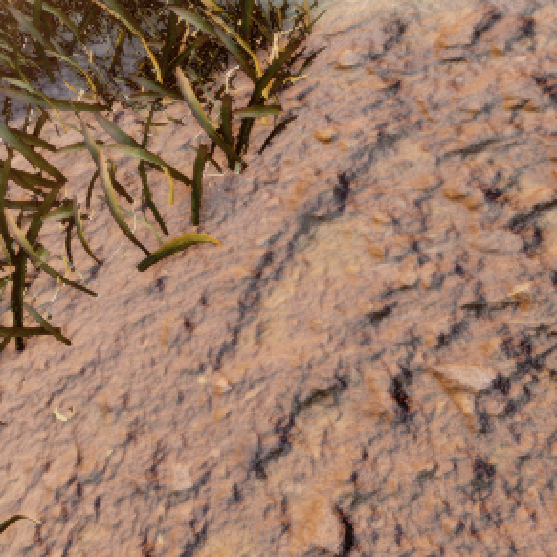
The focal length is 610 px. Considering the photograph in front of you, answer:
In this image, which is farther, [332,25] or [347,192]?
[332,25]

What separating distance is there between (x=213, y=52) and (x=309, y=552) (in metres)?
3.46

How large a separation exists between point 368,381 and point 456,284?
61cm

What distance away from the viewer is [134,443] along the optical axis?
2423 millimetres

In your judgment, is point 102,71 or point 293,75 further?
point 102,71

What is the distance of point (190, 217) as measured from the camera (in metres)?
3.39

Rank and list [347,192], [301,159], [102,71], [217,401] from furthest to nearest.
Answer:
1. [102,71]
2. [301,159]
3. [347,192]
4. [217,401]

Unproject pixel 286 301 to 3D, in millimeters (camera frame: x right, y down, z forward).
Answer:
(16, 107, 2804)

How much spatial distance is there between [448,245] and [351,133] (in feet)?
3.51

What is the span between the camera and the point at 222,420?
2423mm

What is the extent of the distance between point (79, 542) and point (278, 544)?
2.47 ft

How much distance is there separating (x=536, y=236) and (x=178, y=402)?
170 centimetres

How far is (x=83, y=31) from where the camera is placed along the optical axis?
5.51 metres

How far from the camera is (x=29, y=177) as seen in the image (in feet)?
12.4

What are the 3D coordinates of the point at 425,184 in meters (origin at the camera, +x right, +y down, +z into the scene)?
(0.70, -0.46, 3.20)

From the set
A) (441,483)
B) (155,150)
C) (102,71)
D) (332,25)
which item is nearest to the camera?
(441,483)

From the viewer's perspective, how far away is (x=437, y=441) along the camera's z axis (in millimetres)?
2219

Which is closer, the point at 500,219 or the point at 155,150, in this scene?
the point at 500,219

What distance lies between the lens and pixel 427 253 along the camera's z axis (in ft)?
9.41

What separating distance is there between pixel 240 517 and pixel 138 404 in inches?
27.6

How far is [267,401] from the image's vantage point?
2.44 meters

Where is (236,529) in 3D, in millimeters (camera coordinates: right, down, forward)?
(-156, 869, 2096)

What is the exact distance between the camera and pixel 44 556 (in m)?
2.17
